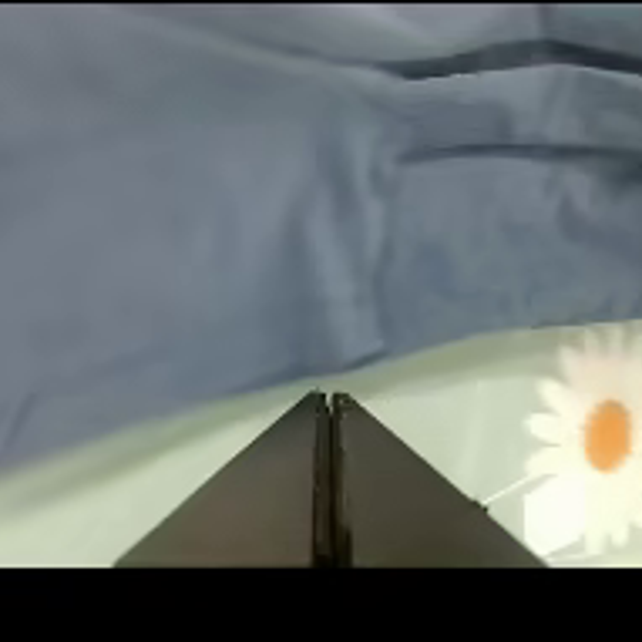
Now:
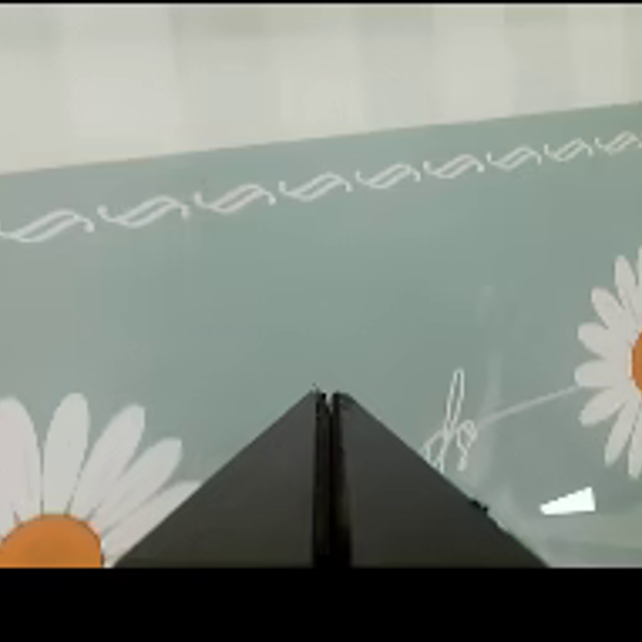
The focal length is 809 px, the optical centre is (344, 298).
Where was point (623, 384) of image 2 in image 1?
[577, 465]
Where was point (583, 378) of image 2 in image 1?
[538, 465]
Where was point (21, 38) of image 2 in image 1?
out of view
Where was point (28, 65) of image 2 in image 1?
out of view
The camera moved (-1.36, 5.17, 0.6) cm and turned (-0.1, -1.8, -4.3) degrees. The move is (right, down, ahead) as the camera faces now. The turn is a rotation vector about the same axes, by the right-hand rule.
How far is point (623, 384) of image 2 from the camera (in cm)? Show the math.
Same point in image 1: (577, 465)
Lens distortion: small
Without the rotation = (577, 465) rotated by (0.1, 1.8, 4.3) degrees = (591, 483)
Shift in y = 483 - 384 = 99 px
Pixels from centre = 483 - 298 = 185 px
Depth = (focal length * move down - pixels from centre * move ahead) / shift = (809 * 5.17 - 185 * 0.6) / 99 = (4182.53 - 111) / 99 = 4071.53 / 99 = 41.1 cm
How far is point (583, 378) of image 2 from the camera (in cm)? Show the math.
Same point in image 1: (538, 465)
Lens distortion: small
Without the rotation = (538, 465) rotated by (0.1, 1.8, 4.3) degrees = (552, 480)
Shift in y = 480 - 378 = 102 px
Pixels from centre = 480 - 298 = 182 px
Depth = (focal length * move down - pixels from centre * move ahead) / shift = (809 * 5.17 - 182 * 0.6) / 102 = (4182.53 - 109.2) / 102 = 4073.33 / 102 = 39.9 cm
